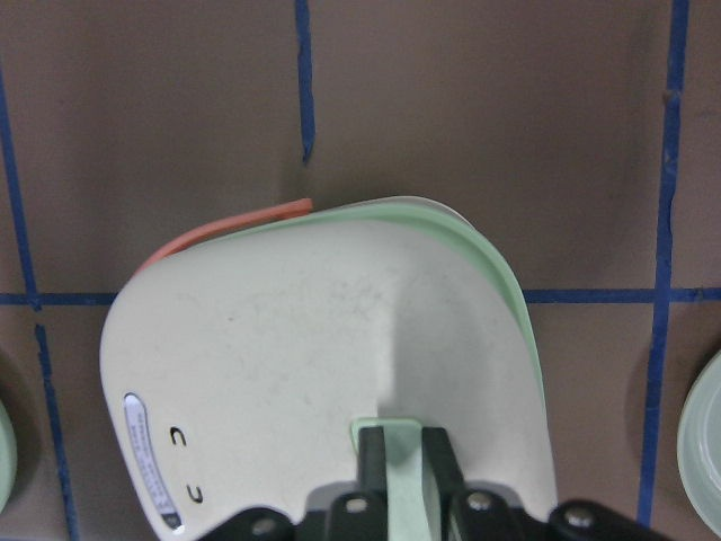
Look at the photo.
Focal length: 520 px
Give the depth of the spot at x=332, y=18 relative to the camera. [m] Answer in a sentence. The z-distance from the camera to the spot at x=332, y=18 is 0.354m.
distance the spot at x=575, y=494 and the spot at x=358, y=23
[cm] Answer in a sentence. A string stretched from the spot at x=575, y=494 to the spot at x=358, y=23 would measure 37.8cm.
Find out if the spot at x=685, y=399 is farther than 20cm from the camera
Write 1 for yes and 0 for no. 1
